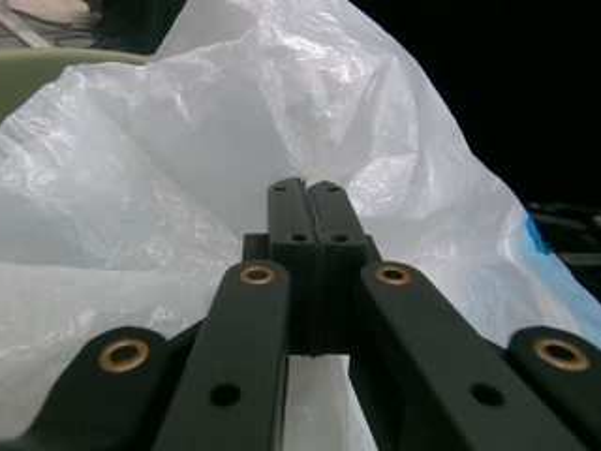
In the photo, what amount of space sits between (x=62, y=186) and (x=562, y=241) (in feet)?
0.977

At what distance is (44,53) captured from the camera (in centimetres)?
17.1

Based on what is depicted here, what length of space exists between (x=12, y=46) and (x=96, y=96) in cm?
187.9

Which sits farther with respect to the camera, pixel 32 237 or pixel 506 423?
pixel 32 237

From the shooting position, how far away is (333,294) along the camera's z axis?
0.085 m

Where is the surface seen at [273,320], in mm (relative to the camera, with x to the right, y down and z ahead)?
(-4, 15, 63)

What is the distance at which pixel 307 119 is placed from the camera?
0.425 ft

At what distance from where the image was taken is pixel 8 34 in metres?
1.571

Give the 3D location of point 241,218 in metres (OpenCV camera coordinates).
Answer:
(-0.019, -0.002, 0.132)

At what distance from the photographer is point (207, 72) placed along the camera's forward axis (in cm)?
13.1

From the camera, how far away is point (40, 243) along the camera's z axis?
11.0 centimetres

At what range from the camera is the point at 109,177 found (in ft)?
0.414

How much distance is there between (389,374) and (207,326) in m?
0.032

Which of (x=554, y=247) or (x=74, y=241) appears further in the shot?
(x=554, y=247)

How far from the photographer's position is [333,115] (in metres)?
0.132

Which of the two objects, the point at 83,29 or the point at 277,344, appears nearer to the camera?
the point at 277,344

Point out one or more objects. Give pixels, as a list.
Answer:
- bag film [113, 205]

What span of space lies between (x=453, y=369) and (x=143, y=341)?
44 mm
